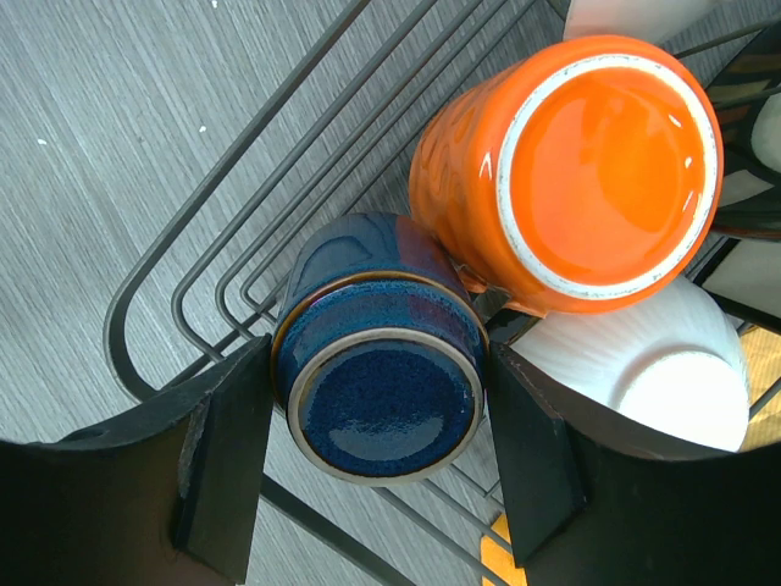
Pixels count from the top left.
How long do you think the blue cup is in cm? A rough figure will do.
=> 9 cm
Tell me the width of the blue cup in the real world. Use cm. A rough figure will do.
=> 6 cm
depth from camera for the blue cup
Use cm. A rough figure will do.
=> 12 cm
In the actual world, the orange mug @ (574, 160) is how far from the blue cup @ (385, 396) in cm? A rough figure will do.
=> 8 cm
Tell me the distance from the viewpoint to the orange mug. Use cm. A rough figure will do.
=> 13 cm
